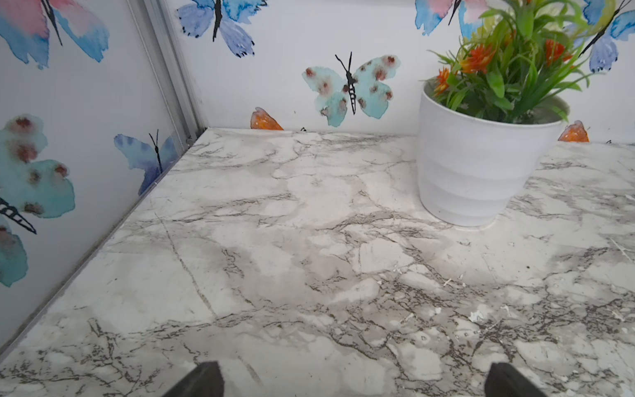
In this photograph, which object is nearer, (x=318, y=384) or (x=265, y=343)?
(x=318, y=384)

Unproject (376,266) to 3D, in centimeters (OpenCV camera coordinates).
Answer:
(5.5, 5.9, 24.7)

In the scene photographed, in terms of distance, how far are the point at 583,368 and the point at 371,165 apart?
0.926 ft

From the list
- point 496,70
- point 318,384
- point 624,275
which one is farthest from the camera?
point 624,275

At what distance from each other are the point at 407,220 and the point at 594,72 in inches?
15.81

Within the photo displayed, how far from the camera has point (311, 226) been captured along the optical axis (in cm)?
29.1

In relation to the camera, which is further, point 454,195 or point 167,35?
point 167,35

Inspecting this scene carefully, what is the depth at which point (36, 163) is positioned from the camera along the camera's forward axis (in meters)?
0.304

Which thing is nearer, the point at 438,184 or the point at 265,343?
the point at 265,343

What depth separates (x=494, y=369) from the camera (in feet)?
0.258

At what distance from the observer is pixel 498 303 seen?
210 millimetres

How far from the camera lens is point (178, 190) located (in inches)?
13.77

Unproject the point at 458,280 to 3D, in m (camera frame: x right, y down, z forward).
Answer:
(0.126, 0.068, 0.230)

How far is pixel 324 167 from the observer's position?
375 mm

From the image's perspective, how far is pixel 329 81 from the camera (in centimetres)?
45.6

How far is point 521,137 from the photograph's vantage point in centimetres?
19.7

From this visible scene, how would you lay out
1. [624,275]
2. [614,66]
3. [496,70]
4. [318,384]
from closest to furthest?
[318,384] → [496,70] → [624,275] → [614,66]

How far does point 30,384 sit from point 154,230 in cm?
13.3

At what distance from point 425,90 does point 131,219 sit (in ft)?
1.050

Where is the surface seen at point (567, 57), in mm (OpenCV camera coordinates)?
(173, -92, 177)

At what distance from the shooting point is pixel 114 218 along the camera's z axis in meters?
0.373

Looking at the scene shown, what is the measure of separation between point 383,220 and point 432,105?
11.7 cm

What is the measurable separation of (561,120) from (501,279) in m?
0.130
